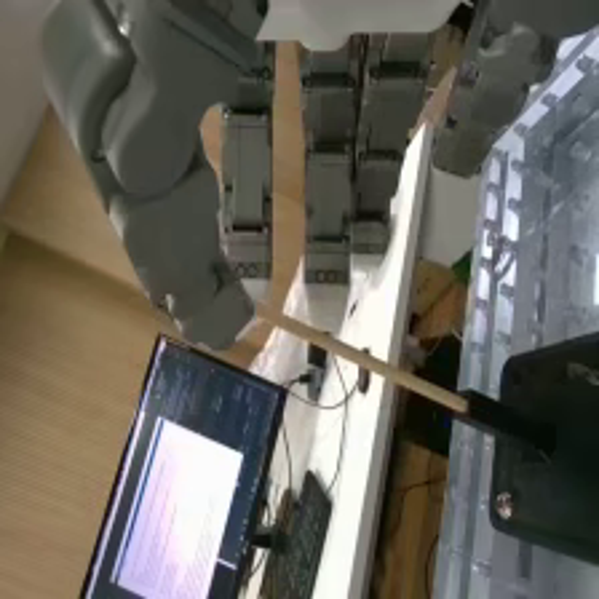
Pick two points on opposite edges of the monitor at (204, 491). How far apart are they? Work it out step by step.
Real size ≈ 31.6 cm
Opposite edges: (122, 466), (257, 507)
Apparent size = √((257 − 122)² + (507 − 466)²) = 141 px
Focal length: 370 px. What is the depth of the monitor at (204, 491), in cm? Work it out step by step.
Depth = focal length × real size ÷ apparent size = 370 × 31.6 ÷ 141 = 82.9 cm
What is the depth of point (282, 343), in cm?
93.2
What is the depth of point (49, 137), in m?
2.38
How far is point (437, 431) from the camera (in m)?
0.83
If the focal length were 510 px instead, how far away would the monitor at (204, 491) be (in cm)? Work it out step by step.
Depth = focal length × real size ÷ apparent size = 510 × 31.6 ÷ 141 = 114.3 cm
